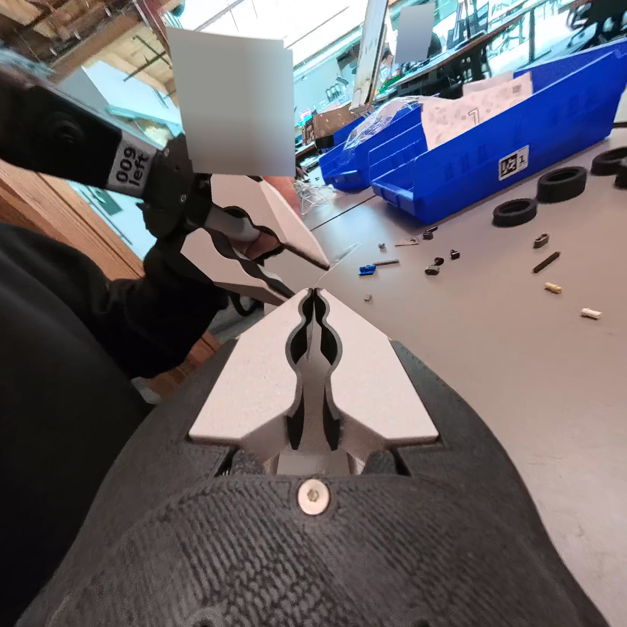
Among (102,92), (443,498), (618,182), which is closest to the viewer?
(443,498)

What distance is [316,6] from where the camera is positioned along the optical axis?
4.29m

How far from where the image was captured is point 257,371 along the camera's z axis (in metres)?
0.08

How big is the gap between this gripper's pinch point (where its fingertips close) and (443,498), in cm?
11.7

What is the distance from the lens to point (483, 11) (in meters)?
2.69

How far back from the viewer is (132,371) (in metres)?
0.36

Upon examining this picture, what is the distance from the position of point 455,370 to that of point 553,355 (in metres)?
0.07

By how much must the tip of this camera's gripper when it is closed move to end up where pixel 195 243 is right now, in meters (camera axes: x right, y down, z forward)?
(-0.082, -0.034, 0.030)

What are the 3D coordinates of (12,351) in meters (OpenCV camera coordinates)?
(-0.219, 0.027, 0.191)

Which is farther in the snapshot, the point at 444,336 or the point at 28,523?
the point at 444,336

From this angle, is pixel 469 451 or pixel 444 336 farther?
pixel 444 336

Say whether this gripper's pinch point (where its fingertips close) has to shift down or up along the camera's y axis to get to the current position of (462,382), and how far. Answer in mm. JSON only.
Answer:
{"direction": "down", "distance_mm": 68}

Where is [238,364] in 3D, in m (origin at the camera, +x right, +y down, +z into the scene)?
(-0.024, 0.016, 0.084)

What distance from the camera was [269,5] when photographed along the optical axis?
14.082 ft

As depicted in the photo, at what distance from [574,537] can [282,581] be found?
169 mm

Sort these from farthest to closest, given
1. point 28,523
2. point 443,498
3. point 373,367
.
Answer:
1. point 28,523
2. point 373,367
3. point 443,498

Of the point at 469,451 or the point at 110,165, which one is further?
the point at 110,165

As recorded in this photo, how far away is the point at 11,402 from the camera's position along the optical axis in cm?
17.6

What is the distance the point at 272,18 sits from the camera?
4.37m

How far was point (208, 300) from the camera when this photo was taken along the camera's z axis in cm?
31.7

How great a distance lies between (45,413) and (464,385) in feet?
1.01

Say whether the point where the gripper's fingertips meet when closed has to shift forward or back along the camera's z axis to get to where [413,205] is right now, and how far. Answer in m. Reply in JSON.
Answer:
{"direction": "forward", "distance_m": 0.232}

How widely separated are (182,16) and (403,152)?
5.75 m

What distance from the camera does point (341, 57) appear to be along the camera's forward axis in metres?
4.70

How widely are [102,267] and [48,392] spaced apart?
519 millimetres

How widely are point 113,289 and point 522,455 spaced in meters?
0.44

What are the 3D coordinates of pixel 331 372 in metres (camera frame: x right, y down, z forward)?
(0.006, 0.018, 0.082)
